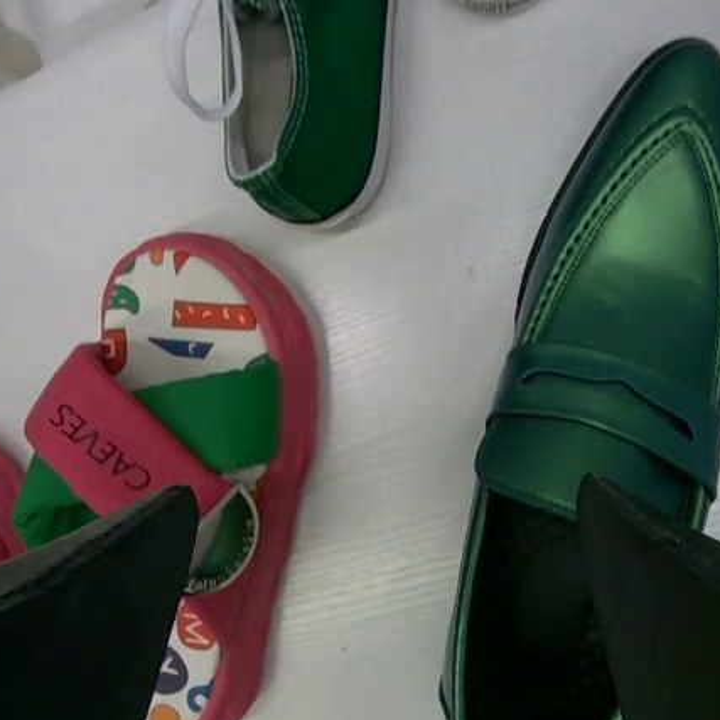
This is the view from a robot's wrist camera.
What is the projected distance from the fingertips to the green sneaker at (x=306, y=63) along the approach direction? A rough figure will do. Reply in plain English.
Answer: Around 195 mm to go.
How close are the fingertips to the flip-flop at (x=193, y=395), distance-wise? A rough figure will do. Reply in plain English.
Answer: Roughly 160 mm.
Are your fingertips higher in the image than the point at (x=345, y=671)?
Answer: Yes.
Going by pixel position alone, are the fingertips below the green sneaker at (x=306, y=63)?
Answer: Yes.
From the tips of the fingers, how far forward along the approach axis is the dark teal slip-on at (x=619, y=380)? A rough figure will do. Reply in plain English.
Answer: Something like 79 mm.
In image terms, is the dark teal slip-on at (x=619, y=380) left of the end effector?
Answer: No.
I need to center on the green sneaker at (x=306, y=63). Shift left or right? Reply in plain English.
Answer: Left, as far as I can tell.
